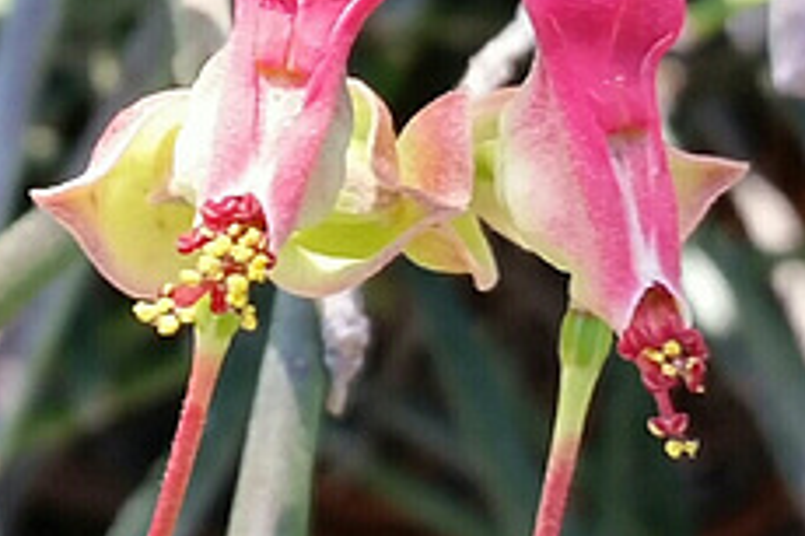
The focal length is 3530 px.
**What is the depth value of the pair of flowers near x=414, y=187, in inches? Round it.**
7 in

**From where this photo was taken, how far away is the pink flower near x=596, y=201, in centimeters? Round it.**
17 cm

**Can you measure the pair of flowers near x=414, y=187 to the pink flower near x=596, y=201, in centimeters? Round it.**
1 cm

